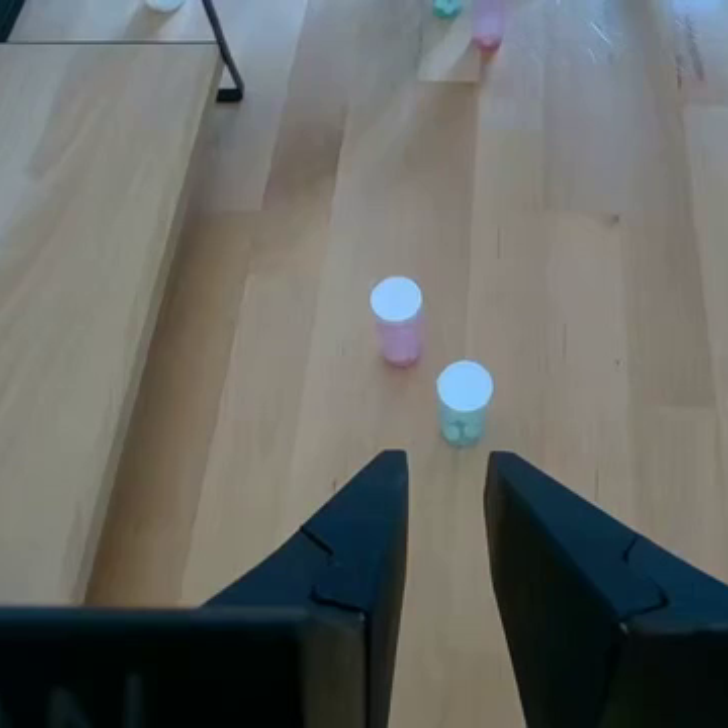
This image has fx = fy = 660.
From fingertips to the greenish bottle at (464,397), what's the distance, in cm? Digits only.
20.7
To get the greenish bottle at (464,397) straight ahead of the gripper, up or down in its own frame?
down
